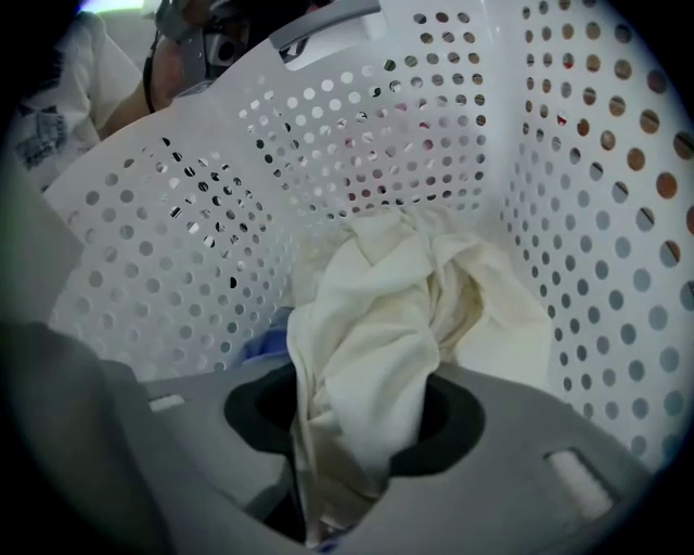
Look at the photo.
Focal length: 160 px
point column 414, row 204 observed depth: 5.5 in
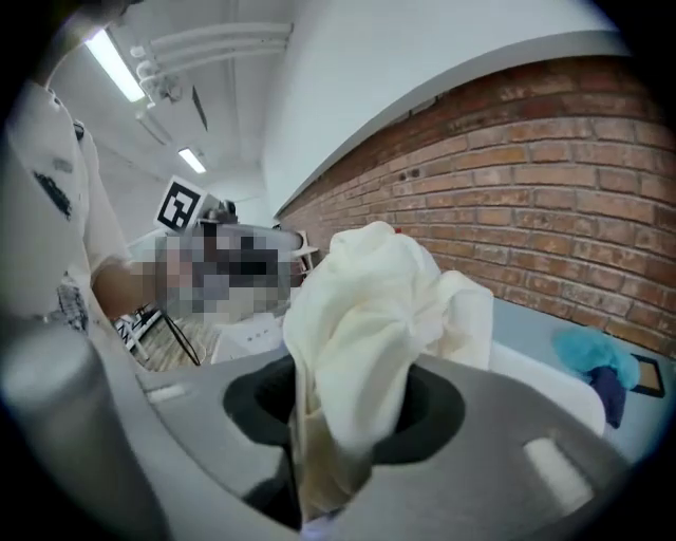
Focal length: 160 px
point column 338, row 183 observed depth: 41.5 in
